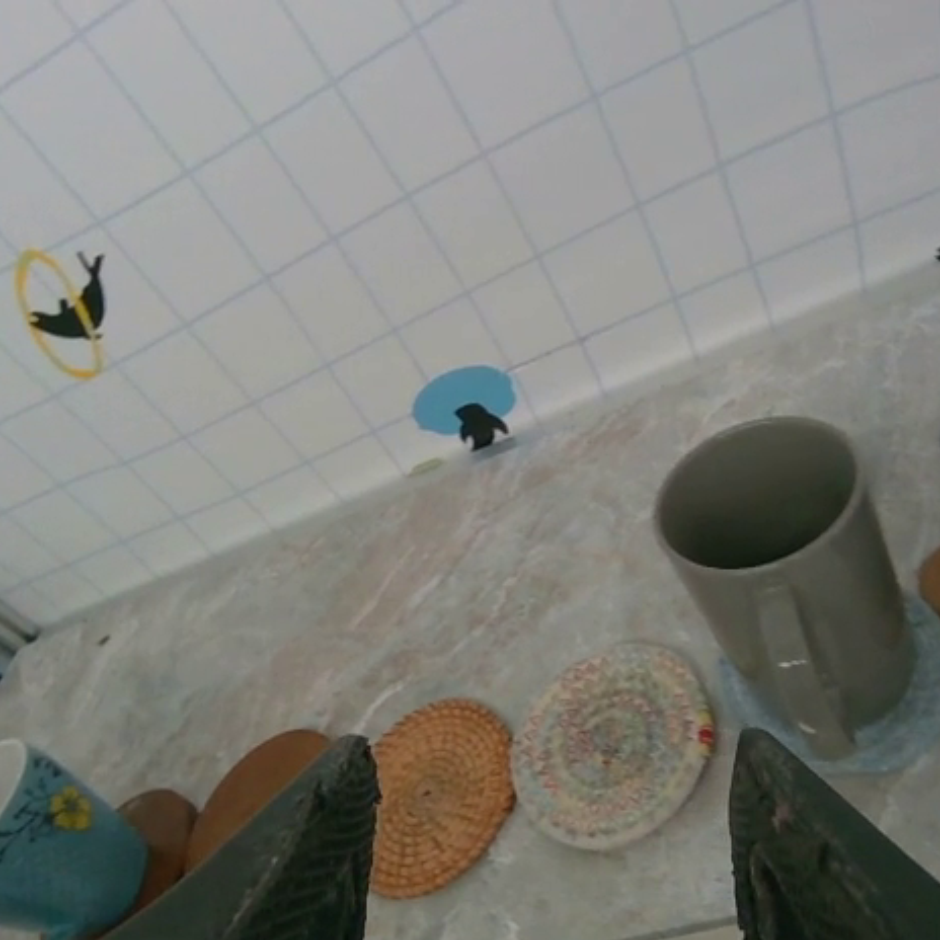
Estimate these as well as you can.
Which way the grey cup moves to reach the multicoloured coaster at <614, 744>, left or right in the image: left.
The photo shows the pale blue coaster at <910, 699>, relative to the multicoloured coaster at <614, 744>, on the right.
Vertical direction of the grey cup from the multicoloured coaster at <614, 744> in the frame: up
